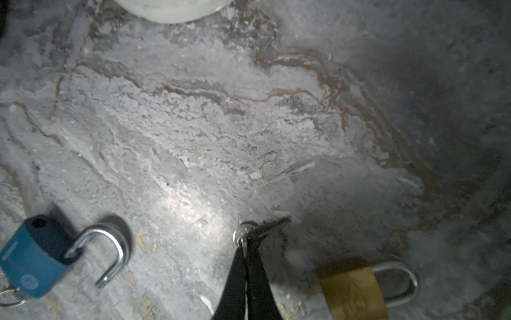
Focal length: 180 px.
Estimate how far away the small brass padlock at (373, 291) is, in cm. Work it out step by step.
Physical size ≈ 4.5 cm
Endpoints: (325, 298), (418, 286)
Size in pixels = √((418 - 325)² + (298 - 286)²) = 94 px
Depth = focal length · physical size / size in pixels = 180 · 4.5 / 94 = 8.6 cm
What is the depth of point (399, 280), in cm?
8.7
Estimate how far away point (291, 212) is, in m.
0.09
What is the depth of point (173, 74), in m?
0.10
